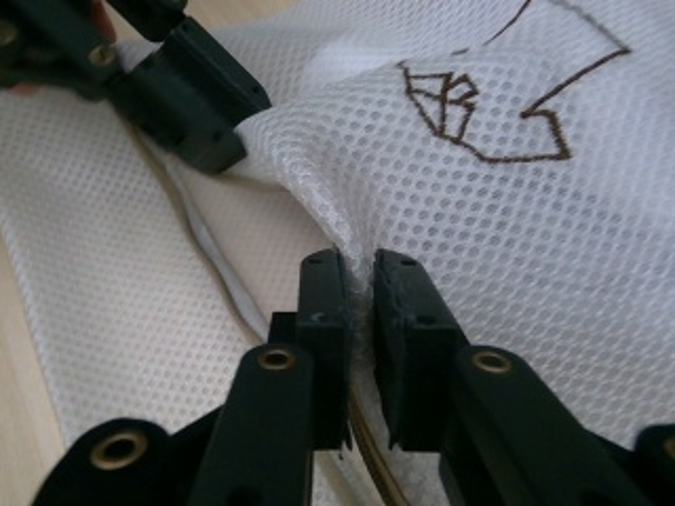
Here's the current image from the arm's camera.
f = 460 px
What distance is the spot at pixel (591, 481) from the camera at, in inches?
1.9

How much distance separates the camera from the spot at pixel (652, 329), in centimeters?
11.7

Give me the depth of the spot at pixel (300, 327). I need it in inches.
2.8

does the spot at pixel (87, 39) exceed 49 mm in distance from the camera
Yep

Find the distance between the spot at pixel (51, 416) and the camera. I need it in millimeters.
156

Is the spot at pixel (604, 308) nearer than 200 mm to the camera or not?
Yep

